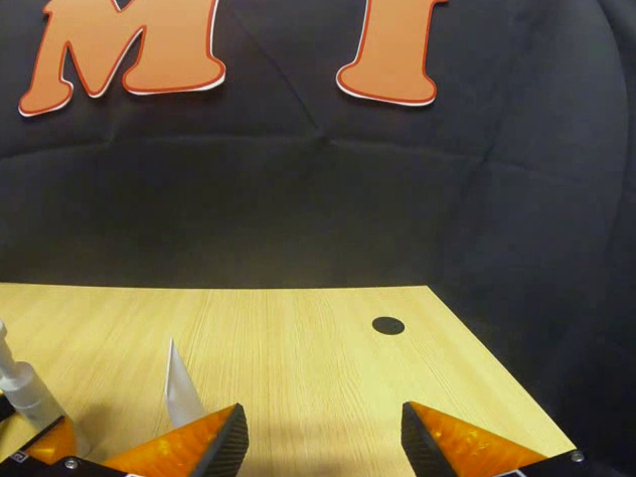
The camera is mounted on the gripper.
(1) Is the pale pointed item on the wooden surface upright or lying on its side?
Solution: Upright
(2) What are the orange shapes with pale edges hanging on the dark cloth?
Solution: Large cut-out letters
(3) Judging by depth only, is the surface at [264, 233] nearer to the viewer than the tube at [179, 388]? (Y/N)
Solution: N
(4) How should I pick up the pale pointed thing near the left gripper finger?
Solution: Grip it gently by its sides
